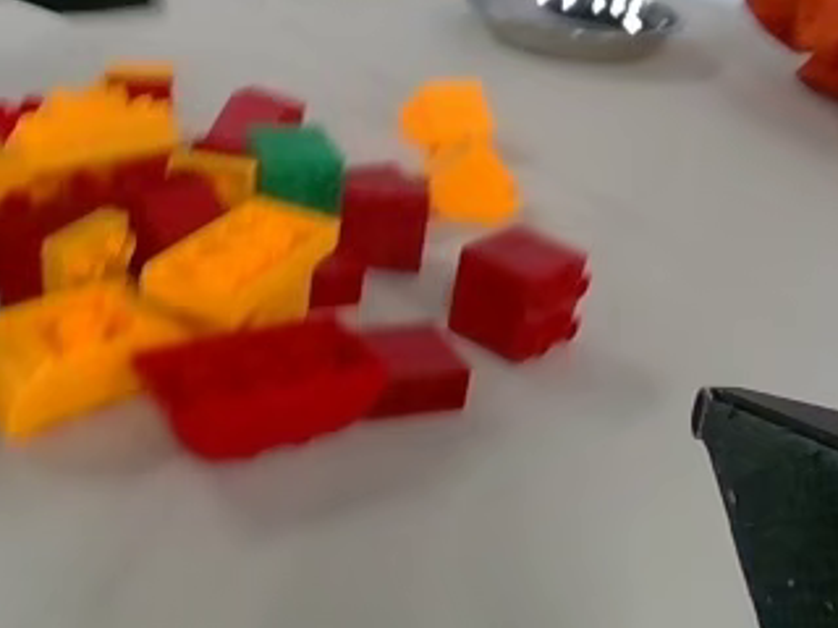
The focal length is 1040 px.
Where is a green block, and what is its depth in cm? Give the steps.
Location: (299, 163)
Opposite edges: (257, 170), (341, 170)
Span in the image = 341 − 257 = 84 px
Real span ≈ 3.1 cm
Distance = focal length × real span ÷ span in the image = 1040 × 3.1 ÷ 84 = 38.4 cm
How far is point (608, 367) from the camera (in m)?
0.328
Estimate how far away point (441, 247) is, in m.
0.392
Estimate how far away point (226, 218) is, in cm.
32.6
